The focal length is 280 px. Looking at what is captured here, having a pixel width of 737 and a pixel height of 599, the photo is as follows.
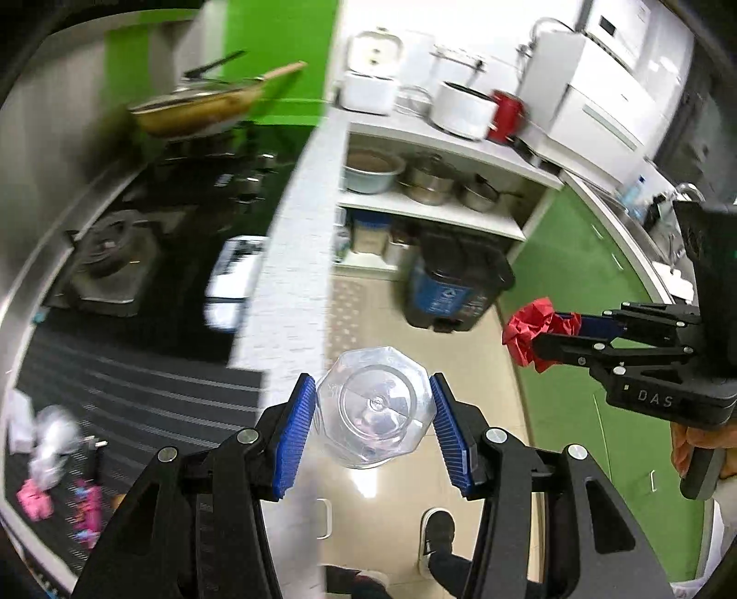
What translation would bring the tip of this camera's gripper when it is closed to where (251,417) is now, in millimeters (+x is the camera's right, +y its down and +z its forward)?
(-109, 61, 98)

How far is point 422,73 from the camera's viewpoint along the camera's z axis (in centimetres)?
84.5

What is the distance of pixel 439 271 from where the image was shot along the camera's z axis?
1007mm

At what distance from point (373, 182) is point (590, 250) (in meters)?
0.873

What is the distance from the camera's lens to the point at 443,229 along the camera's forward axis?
3.864ft

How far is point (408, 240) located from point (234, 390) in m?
1.156

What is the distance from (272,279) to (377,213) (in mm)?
1024

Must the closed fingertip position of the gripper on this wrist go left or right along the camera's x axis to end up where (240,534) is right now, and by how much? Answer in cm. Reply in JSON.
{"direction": "left", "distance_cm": 2.6}

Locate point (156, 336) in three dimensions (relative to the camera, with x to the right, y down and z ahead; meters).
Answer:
(-0.237, 0.027, 0.246)

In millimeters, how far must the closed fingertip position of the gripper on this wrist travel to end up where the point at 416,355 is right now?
1117

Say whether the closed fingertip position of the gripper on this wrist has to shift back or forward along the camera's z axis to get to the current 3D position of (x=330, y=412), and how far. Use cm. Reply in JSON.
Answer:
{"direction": "back", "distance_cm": 2.3}

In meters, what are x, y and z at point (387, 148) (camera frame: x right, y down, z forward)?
(0.073, -0.755, 1.153)

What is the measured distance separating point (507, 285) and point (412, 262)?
481 millimetres

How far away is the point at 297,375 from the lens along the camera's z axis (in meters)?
0.263

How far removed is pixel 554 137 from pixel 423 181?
586mm

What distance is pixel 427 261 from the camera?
1.027 metres

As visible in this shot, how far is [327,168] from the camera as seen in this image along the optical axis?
0.517 m

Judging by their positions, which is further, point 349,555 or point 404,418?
point 349,555

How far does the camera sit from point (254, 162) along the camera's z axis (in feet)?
1.599

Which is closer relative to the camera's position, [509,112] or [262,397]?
[262,397]

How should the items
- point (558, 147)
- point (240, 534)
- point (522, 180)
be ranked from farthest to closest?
point (522, 180)
point (558, 147)
point (240, 534)

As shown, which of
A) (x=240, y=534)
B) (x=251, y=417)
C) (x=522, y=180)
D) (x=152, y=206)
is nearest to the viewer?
(x=240, y=534)

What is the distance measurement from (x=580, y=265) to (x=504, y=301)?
23.05 inches

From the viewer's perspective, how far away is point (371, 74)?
0.832 m

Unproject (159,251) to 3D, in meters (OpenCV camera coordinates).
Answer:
(-0.295, -0.084, 0.306)

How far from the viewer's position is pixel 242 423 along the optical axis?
223 millimetres

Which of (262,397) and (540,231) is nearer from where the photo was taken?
(262,397)
